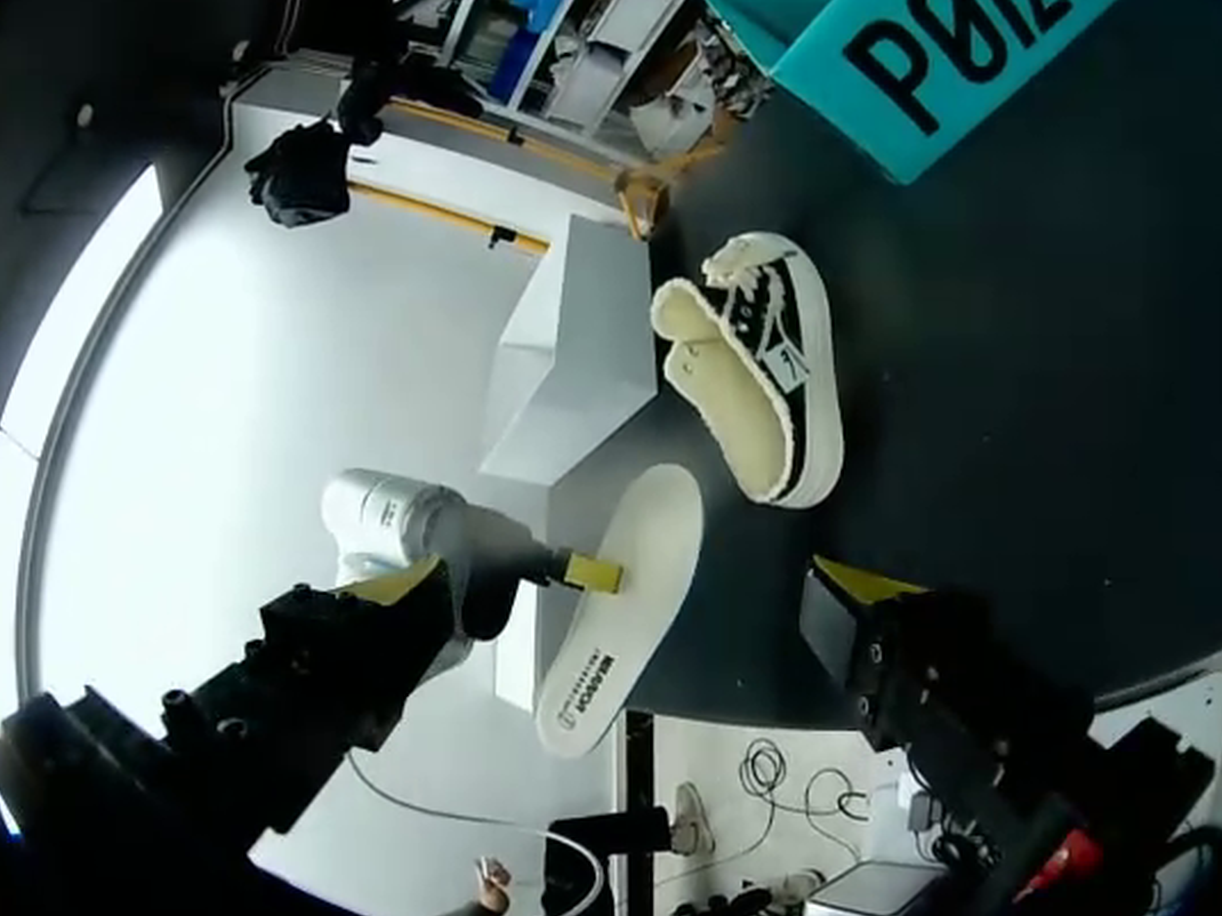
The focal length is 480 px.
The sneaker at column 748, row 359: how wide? Close to 123 millimeters.
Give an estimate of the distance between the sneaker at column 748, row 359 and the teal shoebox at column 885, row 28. approx 252 millimeters
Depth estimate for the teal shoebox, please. Roughly 202 millimeters.
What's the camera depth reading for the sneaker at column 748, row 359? It's about 324 millimeters away.
